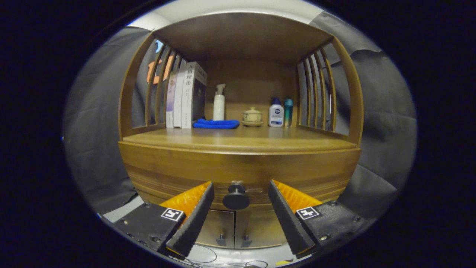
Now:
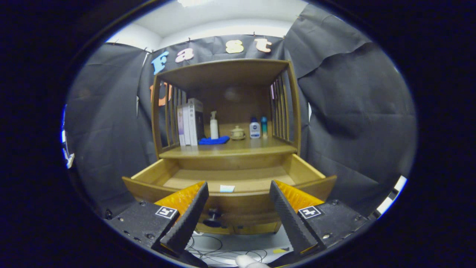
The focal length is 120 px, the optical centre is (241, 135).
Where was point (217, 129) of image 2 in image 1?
[223, 109]
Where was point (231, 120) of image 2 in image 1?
[244, 100]
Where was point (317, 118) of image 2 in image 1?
[340, 113]
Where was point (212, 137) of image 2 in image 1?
[215, 118]
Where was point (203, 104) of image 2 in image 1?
[208, 75]
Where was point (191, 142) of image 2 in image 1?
[182, 123]
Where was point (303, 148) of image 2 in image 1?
hidden
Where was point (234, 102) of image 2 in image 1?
[251, 77]
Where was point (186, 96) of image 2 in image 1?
[186, 63]
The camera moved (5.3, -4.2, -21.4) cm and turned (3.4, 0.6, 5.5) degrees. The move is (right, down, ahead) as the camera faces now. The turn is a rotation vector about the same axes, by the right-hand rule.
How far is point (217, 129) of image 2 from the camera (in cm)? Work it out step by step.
In image 1: (223, 109)
Lens distortion: too large to triangulate
Depth by eye ≈ 68.8 cm
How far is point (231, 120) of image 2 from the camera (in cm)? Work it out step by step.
In image 1: (244, 100)
Lens distortion: too large to triangulate
Depth by eye ≈ 71.8 cm
